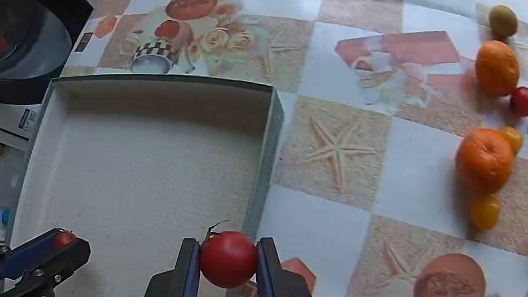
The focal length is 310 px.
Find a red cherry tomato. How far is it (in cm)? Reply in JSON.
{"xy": [229, 253], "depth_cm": 10.6}
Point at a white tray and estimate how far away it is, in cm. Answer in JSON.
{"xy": [136, 164], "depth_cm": 22.7}
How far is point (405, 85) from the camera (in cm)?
17.6
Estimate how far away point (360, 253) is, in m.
0.17
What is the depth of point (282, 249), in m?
0.18
